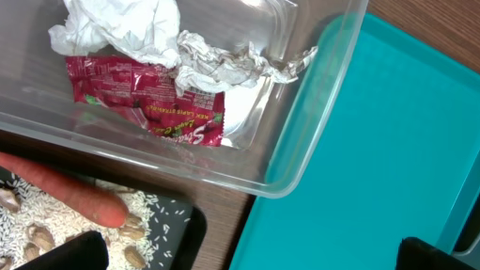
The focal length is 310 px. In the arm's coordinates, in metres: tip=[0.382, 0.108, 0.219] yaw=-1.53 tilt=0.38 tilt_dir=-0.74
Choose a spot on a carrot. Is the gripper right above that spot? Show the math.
Carrot: pixel (100, 205)
Going straight down, the gripper lands at: (195, 140)
Offset right in the image ≈ -0.082 m
Offset up in the image ≈ -0.059 m
Image right, in the arm's axes = (cos(yaw), sin(yaw)) = (cos(-1.53), sin(-1.53)) = (0.041, -0.999)
Image up, in the arm's axes = (-sin(yaw), cos(yaw)) = (0.999, 0.041)
Move = offset right · image right + offset up · image up = -0.082 · (0.041, -0.999) + (-0.059) · (0.999, 0.041) = (-0.062, 0.079) m
Target = tip + move = (0.382, 0.108) + (-0.062, 0.079) = (0.320, 0.187) m
Length of the move = √((-0.062)² + 0.079²) = 0.100 m
Lined up (within 0.02 m)? 0.100 ≥ 0.02, so no
